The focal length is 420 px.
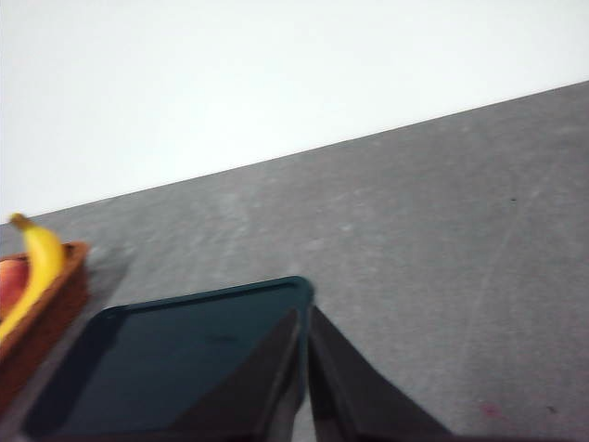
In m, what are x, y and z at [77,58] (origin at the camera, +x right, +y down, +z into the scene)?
(-0.359, -0.270, 0.702)

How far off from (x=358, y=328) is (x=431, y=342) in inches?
2.50

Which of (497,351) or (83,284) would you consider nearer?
(497,351)

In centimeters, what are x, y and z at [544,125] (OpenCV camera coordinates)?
(34.2, -13.0, 56.8)

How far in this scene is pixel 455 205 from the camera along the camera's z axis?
0.475 metres

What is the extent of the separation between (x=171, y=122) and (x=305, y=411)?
581 mm

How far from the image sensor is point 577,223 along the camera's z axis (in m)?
0.394

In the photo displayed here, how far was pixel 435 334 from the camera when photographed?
33.8 cm

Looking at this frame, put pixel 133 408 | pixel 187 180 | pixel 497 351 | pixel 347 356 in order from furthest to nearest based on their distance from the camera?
pixel 187 180, pixel 133 408, pixel 497 351, pixel 347 356

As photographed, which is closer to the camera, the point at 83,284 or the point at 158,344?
the point at 158,344

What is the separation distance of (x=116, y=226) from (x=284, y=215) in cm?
32.4

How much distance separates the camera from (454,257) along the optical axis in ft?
1.329

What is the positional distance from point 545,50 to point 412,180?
0.311 meters

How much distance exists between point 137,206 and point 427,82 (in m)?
0.542

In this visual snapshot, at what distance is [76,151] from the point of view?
2.614 feet

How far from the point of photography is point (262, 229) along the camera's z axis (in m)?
0.560

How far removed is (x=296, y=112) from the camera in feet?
2.346

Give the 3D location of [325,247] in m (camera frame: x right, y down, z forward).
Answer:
(0.036, 0.031, 0.485)

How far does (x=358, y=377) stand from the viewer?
0.082 m

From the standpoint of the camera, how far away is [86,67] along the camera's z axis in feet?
2.324

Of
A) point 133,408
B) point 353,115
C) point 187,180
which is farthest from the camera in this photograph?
point 187,180

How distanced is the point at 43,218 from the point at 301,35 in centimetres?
62.7

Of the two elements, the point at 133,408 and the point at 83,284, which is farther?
the point at 83,284
